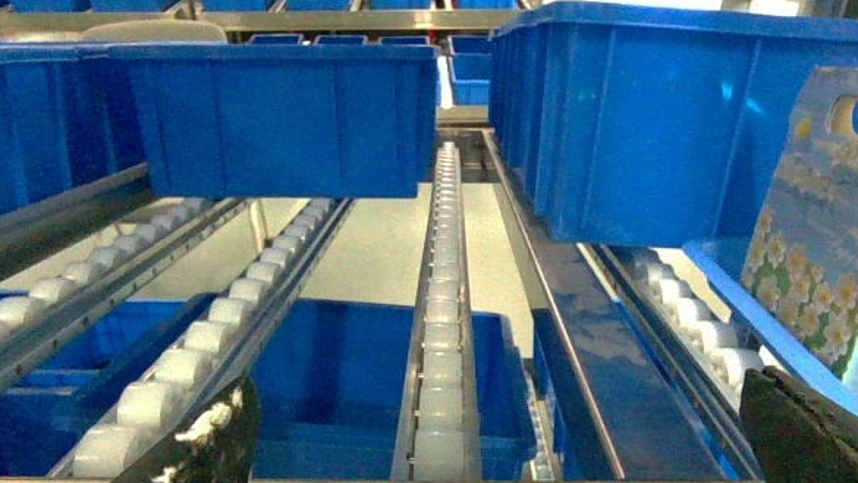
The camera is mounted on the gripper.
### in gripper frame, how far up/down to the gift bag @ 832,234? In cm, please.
down by 7.0 centimeters

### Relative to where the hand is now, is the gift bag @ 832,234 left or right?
right

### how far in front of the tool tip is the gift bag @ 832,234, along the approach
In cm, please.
18.6 centimeters

